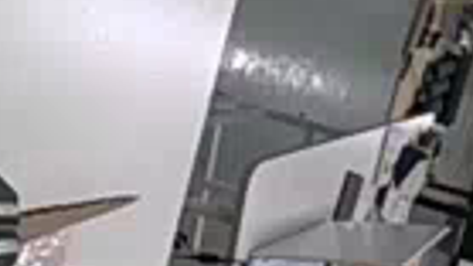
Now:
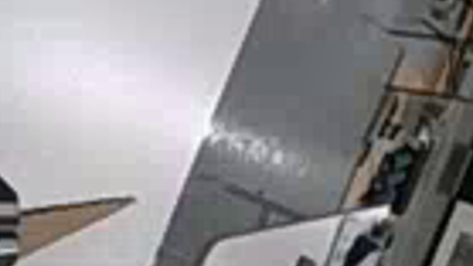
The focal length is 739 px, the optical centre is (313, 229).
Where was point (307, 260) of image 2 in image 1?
[354, 175]
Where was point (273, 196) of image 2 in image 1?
[316, 117]
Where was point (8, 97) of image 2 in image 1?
[14, 22]
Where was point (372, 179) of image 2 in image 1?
[416, 91]
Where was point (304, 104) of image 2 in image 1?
[337, 21]
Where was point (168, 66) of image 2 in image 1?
out of view
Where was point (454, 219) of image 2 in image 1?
out of view
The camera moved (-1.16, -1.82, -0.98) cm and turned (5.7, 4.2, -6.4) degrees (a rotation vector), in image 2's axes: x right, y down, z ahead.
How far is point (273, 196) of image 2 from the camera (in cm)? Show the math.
Match in image 1: (316, 117)
Lens distortion: small
Corrected for the turn = (316, 117) rotated by (-5.7, -4.2, 6.4) degrees = (270, 189)
Disparity in y = 189 - 196 = -7 px, too small to triangulate
Depth by eye ≈ 344.8 cm
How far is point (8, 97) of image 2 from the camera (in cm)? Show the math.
Match in image 1: (14, 22)
Lens distortion: small
Corrected for the turn = (14, 22) rotated by (-5.7, -4.2, 6.4) degrees = (-21, 59)
Disparity in y = 59 - 97 = -38 px
Pixels from centre = 59 - 229 = -170 px
Depth = (focal length × move down - pixels from centre × move ahead) / disparity = (739 × (-1.82) - (-170) × (-0.98)) / (-38) = (-1344.98 - 166.6) / (-38) = -1511.58 / (-38) = 39.8 cm
